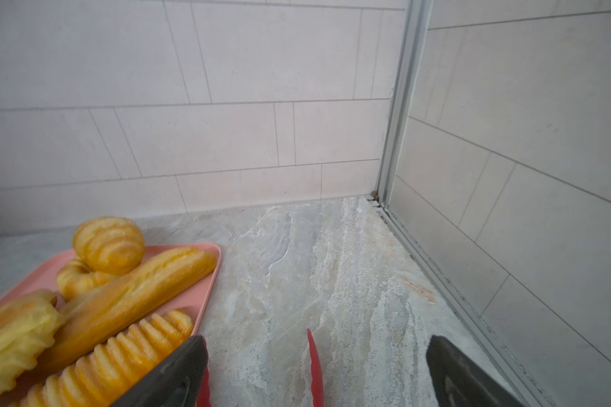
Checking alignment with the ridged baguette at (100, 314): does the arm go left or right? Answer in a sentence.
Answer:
I'd say left.
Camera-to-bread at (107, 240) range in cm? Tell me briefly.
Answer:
Estimated at 27.5 centimeters.
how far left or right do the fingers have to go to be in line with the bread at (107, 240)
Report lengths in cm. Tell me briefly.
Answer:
For the bread at (107, 240): 25.3 centimeters to the left.
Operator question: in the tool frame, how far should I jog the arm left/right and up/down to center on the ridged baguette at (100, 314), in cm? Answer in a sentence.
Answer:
Aligning the claw with the ridged baguette at (100, 314) in the gripper's frame takes 23.5 centimeters to the left and 11.1 centimeters down.
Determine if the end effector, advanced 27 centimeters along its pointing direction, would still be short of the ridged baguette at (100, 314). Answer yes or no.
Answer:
no
